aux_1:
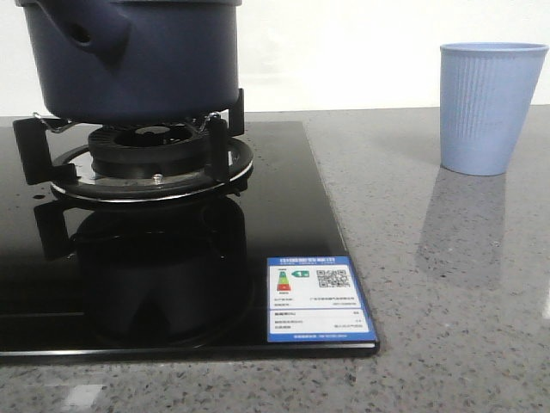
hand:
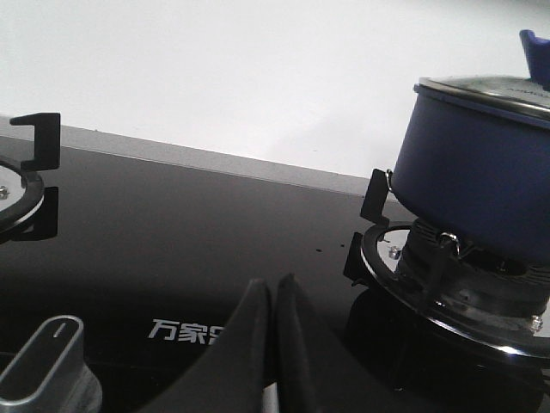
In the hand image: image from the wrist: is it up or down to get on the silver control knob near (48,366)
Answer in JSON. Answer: {"estimate": "down"}
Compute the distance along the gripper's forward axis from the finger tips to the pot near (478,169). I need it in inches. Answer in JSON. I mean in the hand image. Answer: {"estimate_in": 6.2}
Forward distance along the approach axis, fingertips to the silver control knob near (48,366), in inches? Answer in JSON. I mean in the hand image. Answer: {"estimate_in": 1.1}
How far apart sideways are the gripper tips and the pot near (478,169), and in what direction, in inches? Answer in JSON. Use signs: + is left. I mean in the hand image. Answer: {"left_in": -5.1}
